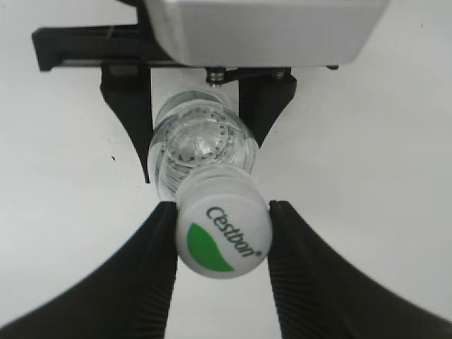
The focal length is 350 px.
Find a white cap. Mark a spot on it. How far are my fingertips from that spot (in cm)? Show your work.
Where the fingertips would meet: pixel (224, 229), depth ≈ 12.1 cm
White cap: pixel (223, 229), depth ≈ 10.1 cm
Ahead = object depth - fingertip depth = 10.1 - 12.1 = -2.0 cm
Right of the fingertips ≈ 0.0 cm
Down from the fingertips ≈ -0.4 cm
Total distance = sqrt(ahead^2 + right^2 + down^2) = sqrt((-2.0)^2 + 0.0^2 + (-0.4)^2) = 2.0 cm
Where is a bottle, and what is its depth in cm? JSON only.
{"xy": [203, 150], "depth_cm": 15.7}
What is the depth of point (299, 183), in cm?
29.6
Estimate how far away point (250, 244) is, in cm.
10.2
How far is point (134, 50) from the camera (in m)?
0.155
